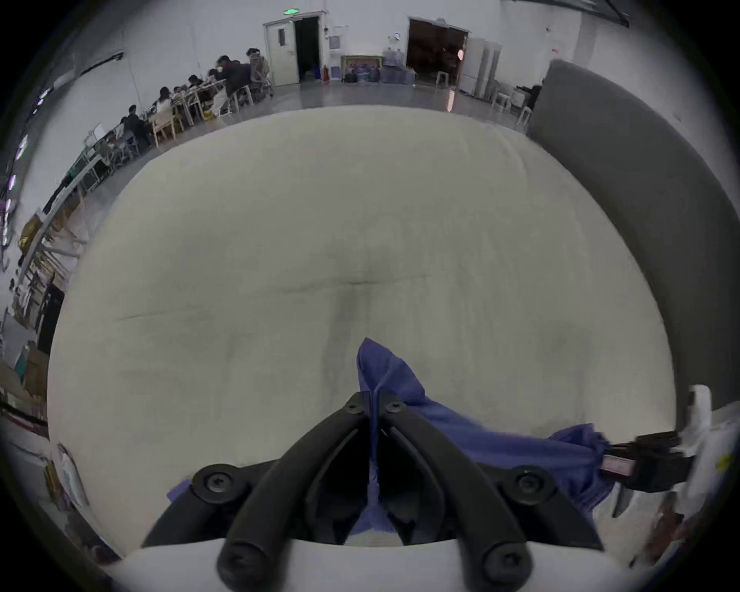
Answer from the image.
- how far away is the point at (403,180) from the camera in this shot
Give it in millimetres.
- 384 millimeters
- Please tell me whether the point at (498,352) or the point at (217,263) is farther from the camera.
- The point at (217,263)
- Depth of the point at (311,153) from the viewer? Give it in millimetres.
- 436 millimeters
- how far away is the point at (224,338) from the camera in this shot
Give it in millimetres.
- 228 millimeters
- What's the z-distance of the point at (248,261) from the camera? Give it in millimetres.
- 282 millimeters
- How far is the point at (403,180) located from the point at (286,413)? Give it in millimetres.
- 421 millimeters
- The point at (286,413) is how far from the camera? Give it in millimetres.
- 196 millimeters
